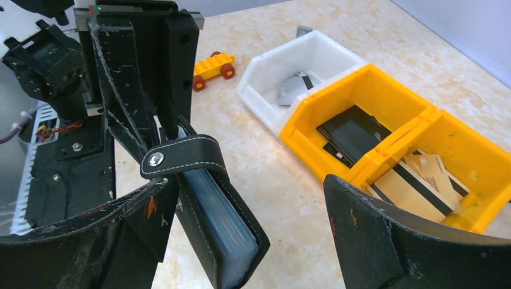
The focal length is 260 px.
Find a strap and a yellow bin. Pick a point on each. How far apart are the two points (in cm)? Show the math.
Strap: pixel (187, 153), depth: about 14.1 cm
Yellow bin: pixel (367, 88), depth: about 41.4 cm
Difference across the image: about 23.7 cm
Depth difference = 41.4 - 14.1 = 27.3 cm
Total distance = sqrt(difference across the image^2 + depth difference^2) = sqrt(23.7^2 + 27.3^2) = 36.2 cm
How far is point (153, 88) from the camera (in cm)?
20.4
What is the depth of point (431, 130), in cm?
35.8
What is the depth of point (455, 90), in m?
0.48
